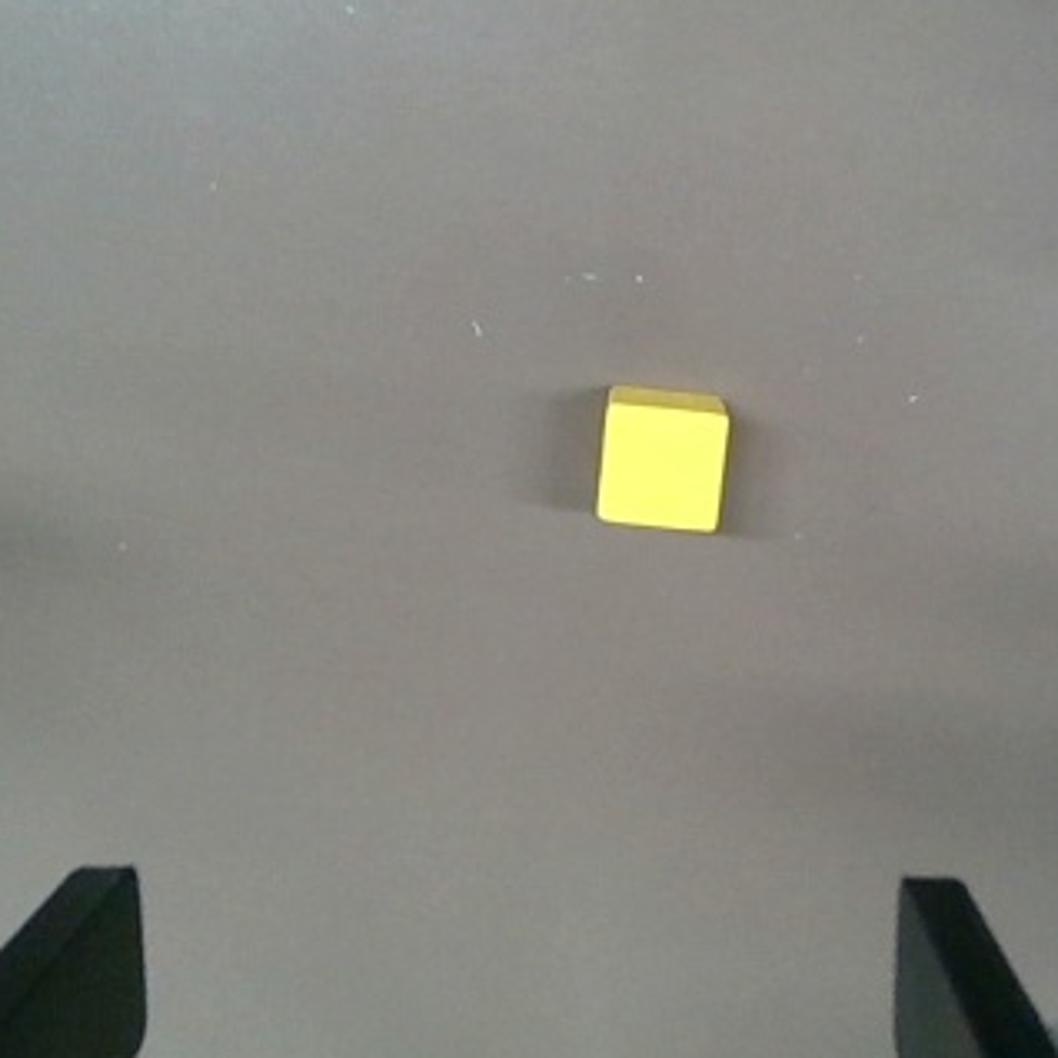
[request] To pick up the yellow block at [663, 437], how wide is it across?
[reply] roughly 4.9 centimetres
